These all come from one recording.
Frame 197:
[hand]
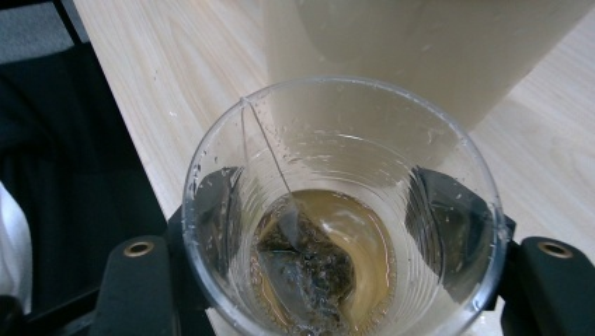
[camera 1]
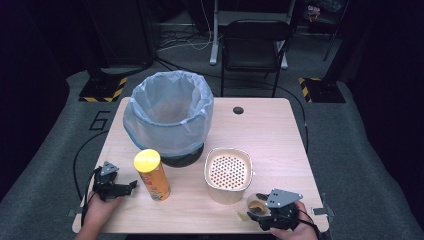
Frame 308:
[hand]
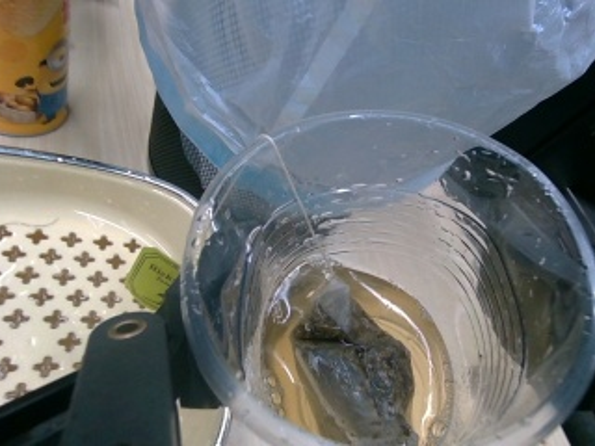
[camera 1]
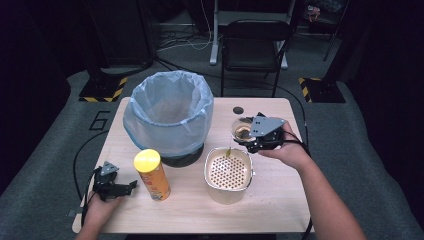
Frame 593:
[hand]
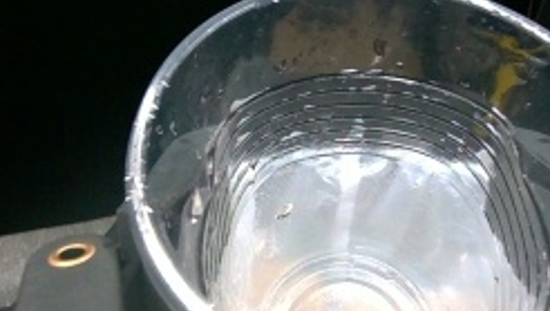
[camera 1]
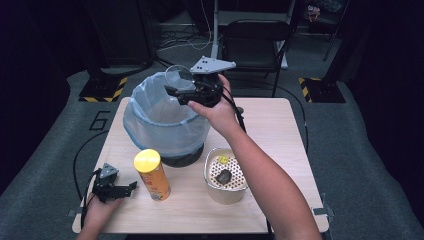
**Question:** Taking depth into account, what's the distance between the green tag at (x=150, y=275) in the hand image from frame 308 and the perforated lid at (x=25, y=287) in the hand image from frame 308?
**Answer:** about 47 millimeters

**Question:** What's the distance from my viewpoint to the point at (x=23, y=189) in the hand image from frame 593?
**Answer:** about 1186 millimeters

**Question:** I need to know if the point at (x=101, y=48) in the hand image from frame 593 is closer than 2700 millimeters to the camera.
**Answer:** yes

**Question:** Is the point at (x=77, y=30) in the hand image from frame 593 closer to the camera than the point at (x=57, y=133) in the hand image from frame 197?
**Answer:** no

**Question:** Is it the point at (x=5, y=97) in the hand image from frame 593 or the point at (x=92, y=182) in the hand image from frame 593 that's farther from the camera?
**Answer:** the point at (x=92, y=182) in the hand image from frame 593

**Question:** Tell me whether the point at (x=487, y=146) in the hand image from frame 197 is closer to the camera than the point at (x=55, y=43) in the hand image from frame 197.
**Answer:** yes

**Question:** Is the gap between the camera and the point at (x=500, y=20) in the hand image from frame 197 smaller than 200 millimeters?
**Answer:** yes

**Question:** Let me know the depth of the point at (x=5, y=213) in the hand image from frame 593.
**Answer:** about 1203 millimeters

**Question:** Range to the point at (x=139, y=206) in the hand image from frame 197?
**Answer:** about 230 millimeters

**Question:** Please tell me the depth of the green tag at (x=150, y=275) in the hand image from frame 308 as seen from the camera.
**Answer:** about 194 millimeters

